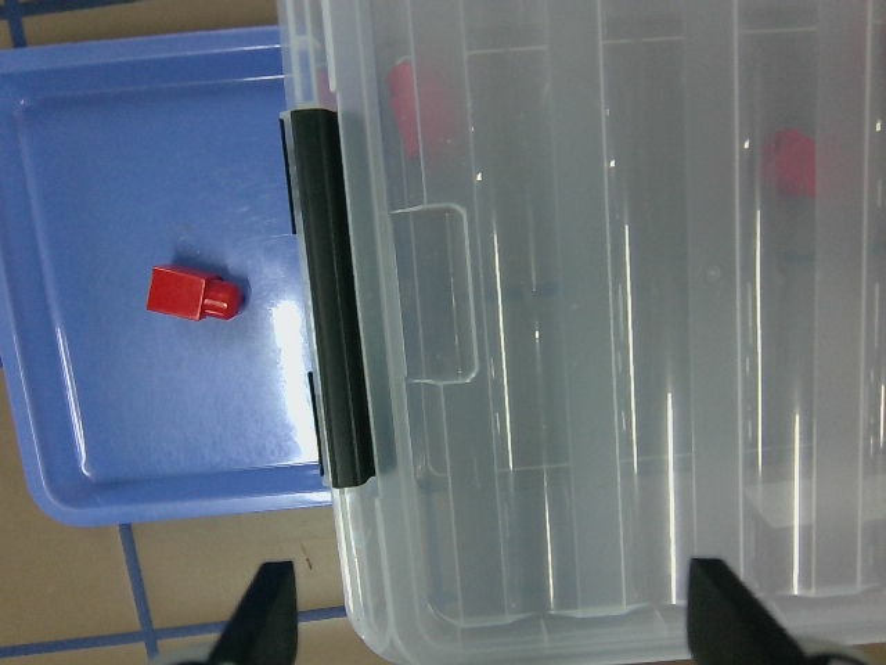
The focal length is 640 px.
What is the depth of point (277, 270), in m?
0.464
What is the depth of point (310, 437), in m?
0.484
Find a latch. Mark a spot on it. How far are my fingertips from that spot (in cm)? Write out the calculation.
Where the fingertips would meet: at (496, 565), depth: about 16.0 cm
Latch: at (339, 298), depth: about 29.8 cm
Ahead = object depth - fingertip depth = 29.8 - 16.0 = 13.8 cm
Right of the fingertips: about -6.3 cm
Down from the fingertips: about -7.4 cm
Straight-line distance = sqrt(ahead^2 + right^2 + down^2) = sqrt(13.8^2 + (-6.3)^2 + (-7.4)^2) = 16.9 cm
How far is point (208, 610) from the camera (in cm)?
50.8
